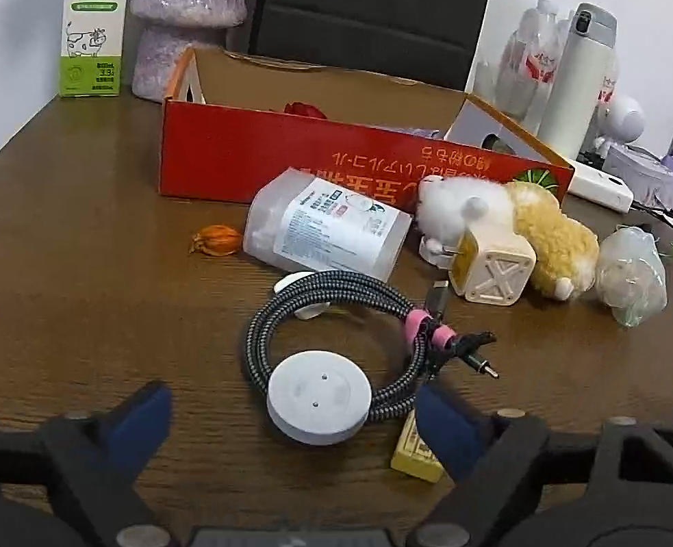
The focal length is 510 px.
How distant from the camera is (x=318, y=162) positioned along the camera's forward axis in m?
0.350

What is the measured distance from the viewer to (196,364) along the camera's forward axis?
0.740 ft

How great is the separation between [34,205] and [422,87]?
435 millimetres

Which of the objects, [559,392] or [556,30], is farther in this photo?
[556,30]

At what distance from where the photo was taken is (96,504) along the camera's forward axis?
0.064 metres

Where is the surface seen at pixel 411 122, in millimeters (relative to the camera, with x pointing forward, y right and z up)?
(586, 91, 178)

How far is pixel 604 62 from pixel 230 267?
1.837ft

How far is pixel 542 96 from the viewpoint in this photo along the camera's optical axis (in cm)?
65.8

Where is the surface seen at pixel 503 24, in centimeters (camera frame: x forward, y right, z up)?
(66.3, 25.3, 36.2)

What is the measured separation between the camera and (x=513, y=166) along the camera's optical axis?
0.381 metres

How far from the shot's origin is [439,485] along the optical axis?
0.648 feet

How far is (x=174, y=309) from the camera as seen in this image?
25.4 centimetres

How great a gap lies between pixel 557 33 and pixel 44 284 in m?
0.722

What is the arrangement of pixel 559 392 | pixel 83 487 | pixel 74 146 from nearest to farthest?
pixel 83 487, pixel 559 392, pixel 74 146

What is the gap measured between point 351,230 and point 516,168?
0.183 metres

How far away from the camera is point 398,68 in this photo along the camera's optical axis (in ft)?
1.839

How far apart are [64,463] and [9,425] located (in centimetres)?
13.0

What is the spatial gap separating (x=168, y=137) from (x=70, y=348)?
0.167 metres

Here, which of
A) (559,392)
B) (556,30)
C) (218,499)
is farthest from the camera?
(556,30)

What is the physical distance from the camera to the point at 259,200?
0.279m

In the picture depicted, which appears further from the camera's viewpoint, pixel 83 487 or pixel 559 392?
pixel 559 392

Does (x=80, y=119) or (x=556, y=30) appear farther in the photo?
(x=556, y=30)

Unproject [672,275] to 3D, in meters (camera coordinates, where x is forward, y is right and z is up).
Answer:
(0.454, 0.354, -0.004)
